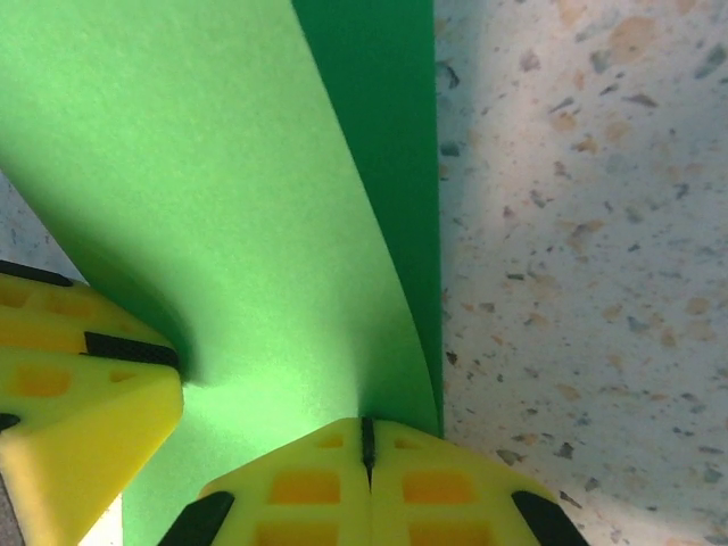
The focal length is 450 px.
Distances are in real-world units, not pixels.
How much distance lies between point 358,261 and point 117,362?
60 millimetres

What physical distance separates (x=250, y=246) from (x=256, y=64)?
0.111ft

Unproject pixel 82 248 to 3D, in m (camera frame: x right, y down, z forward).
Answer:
(-0.076, -0.008, 0.118)

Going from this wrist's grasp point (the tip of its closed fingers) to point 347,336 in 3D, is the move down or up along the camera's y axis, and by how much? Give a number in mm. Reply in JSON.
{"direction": "up", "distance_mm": 23}

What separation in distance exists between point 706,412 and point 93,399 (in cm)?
10.4

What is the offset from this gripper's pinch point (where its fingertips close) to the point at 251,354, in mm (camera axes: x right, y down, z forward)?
(-27, -17, 8)

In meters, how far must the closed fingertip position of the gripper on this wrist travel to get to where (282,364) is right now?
0.03

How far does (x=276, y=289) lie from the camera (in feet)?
0.30

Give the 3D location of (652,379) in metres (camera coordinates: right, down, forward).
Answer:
(0.042, 0.015, 0.065)

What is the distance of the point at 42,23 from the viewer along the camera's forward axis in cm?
9.1

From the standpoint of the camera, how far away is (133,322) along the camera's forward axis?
11.4 cm

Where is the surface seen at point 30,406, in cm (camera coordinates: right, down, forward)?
(-5.9, 2.3, 7.8)

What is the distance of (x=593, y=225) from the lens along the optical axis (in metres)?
0.06

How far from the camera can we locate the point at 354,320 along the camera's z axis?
8.4cm

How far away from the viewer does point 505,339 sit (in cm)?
7.3

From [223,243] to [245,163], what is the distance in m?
0.02

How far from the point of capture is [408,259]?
76 millimetres

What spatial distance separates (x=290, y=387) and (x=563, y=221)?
6.6cm

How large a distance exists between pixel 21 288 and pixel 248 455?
2.73 inches

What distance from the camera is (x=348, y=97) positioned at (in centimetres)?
7.1

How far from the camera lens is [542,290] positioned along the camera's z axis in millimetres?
68

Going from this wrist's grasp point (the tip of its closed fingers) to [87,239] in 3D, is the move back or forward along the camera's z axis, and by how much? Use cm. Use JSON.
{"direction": "forward", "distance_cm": 2.3}
